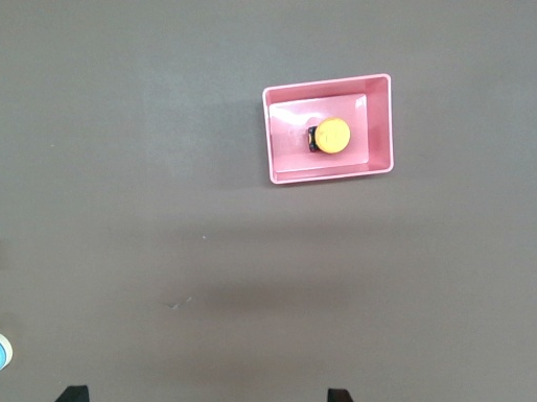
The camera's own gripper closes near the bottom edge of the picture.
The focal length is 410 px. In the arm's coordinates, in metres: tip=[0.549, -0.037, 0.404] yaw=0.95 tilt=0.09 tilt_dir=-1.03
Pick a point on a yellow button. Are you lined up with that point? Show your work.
Yellow button: at (332, 133)
Spot straight below the gripper: (238, 237)
Offset right in the picture ≈ 0.109 m
Offset up in the picture ≈ 0.132 m
Picture right, in the arm's axes = (cos(yaw), sin(yaw)) = (cos(0.95), sin(0.95)) = (0.582, 0.813)
Picture up, in the arm's axes = (-sin(yaw), cos(yaw)) = (-0.813, 0.582)
Move = offset right × picture right + offset up × picture up = 0.109 × (0.582, 0.813) + 0.132 × (-0.813, 0.582) = (-0.044, 0.165) m
Goal = tip + move = (0.549, -0.037) + (-0.044, 0.165) = (0.505, 0.128) m
Length of the move = √((-0.044)² + 0.165²) = 0.171 m
Lined up (within 0.02 m)? 0.171 ≥ 0.02, so no
